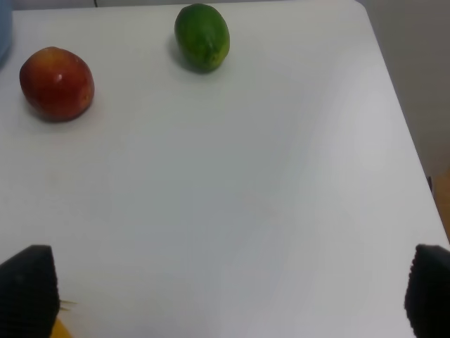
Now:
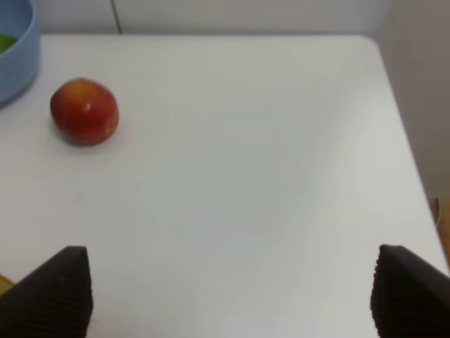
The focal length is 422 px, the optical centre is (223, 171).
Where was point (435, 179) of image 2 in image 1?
[430, 153]
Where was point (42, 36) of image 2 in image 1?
[14, 11]
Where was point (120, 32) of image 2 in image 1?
[96, 5]
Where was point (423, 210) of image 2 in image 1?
[420, 172]
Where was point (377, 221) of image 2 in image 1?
[373, 186]
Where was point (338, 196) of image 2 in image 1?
[330, 162]
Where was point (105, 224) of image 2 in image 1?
[83, 201]
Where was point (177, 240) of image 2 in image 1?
[160, 214]
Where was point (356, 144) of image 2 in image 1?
[347, 108]
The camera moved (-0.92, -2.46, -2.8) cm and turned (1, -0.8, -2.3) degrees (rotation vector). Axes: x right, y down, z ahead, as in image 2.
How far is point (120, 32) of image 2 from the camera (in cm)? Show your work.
In image 1: (96, 5)
Lens distortion: small
Corrected for the turn = (96, 5) rotated by (-1, 0.8, 2.3) degrees = (110, 9)
Disparity in y = 9 - 32 = -23 px
Pixels from centre = 9 - 171 = -162 px
Depth = (focal length · move down - pixels from centre · move ahead) / disparity = (422 · (-2.46) - (-162) · (-2.8)) / (-23) = (-1038.12 - 453.6) / (-23) = -1491.72 / (-23) = 64.9 cm
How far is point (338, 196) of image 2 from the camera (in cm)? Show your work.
In image 1: (330, 162)
Lens distortion: small
Corrected for the turn = (330, 162) rotated by (-1, 0.8, 2.3) degrees = (336, 174)
Disparity in y = 174 - 196 = -22 px
Pixels from centre = 174 - 171 = 3 px
Depth = (focal length · move down - pixels from centre · move ahead) / disparity = (422 · (-2.46) - 3 · (-2.8)) / (-22) = (-1038.12 - (-8.4)) / (-22) = -1029.72 / (-22) = 46.8 cm
